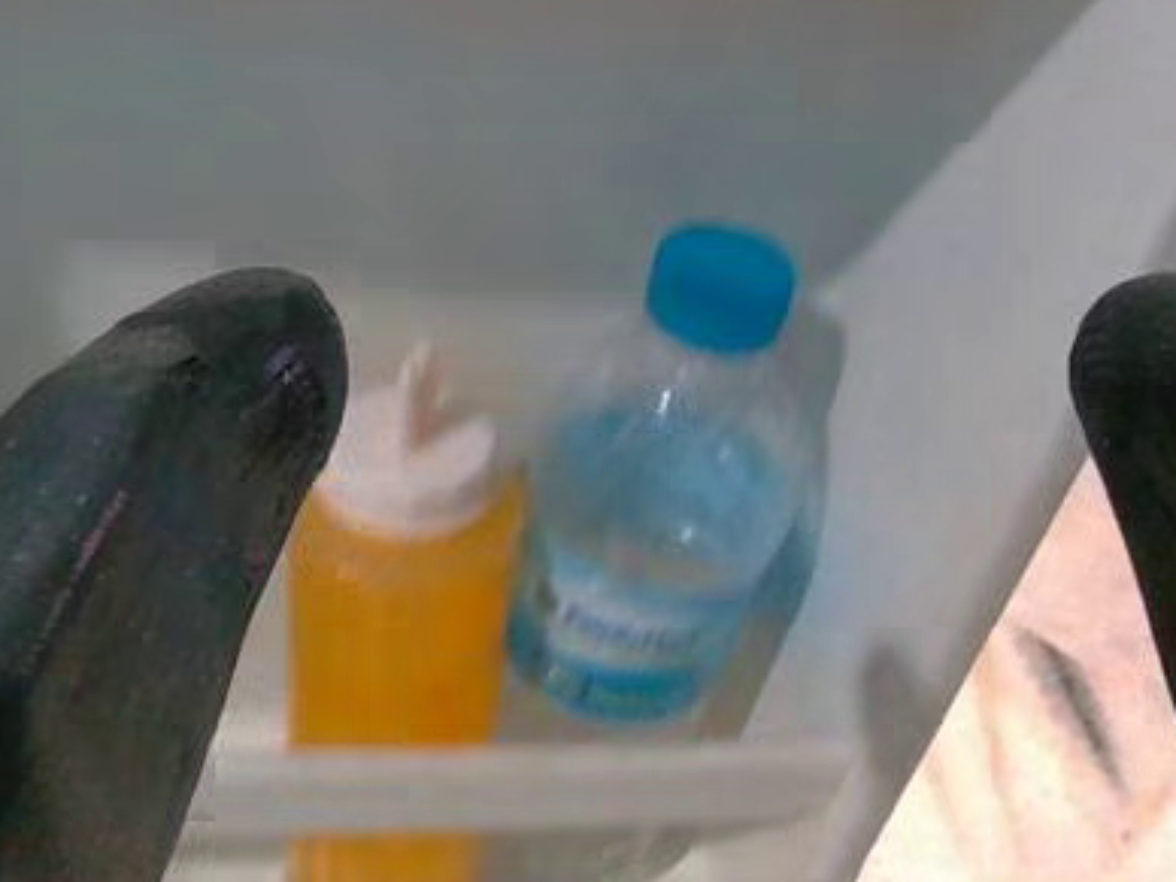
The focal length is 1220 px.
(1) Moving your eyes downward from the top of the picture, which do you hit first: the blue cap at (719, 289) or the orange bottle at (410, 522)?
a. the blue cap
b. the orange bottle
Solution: a
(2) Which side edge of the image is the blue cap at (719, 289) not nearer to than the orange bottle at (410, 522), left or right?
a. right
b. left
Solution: b
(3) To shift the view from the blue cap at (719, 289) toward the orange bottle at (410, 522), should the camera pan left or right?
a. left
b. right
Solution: a
